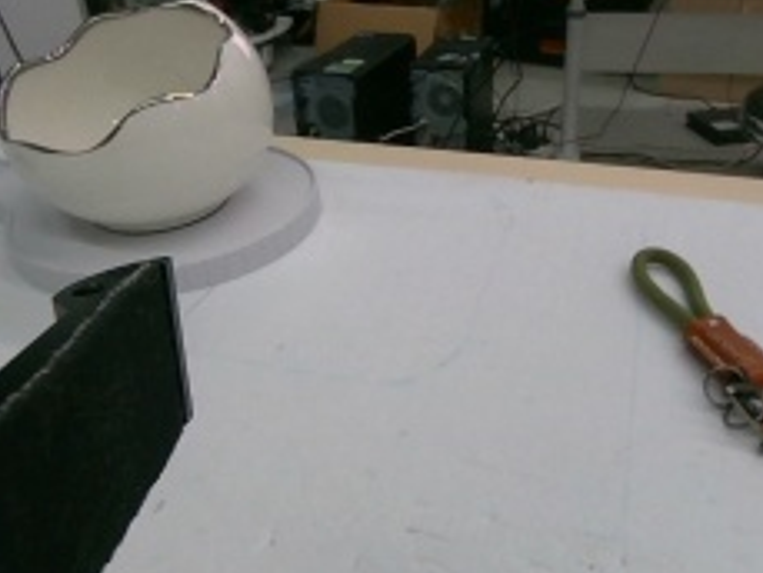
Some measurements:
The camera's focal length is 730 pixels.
Compare the depth of the white egg-shaped bowl and the olive loop keychain. Which is farther?
The white egg-shaped bowl
will need to grip the white egg-shaped bowl, how wide is it
Roughly 0.124m
